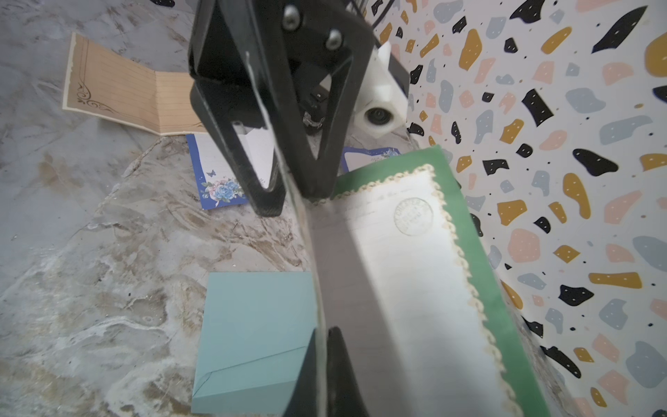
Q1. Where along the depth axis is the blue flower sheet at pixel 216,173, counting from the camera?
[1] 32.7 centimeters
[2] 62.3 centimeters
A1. 1

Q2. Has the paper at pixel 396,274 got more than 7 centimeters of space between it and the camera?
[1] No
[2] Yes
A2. 2

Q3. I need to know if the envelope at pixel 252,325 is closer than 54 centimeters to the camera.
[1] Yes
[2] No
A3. 1

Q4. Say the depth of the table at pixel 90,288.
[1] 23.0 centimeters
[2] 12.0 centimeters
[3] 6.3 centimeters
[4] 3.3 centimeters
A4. 1

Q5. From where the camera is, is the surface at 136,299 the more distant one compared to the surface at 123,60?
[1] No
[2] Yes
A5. 1

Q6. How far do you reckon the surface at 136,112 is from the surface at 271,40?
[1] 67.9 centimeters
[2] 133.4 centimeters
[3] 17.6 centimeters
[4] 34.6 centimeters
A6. 4

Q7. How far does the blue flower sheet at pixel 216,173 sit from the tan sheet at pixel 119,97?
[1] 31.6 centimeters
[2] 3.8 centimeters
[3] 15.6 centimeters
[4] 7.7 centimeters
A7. 3

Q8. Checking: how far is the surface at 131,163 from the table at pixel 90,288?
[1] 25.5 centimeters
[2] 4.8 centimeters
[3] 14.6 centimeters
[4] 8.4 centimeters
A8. 3

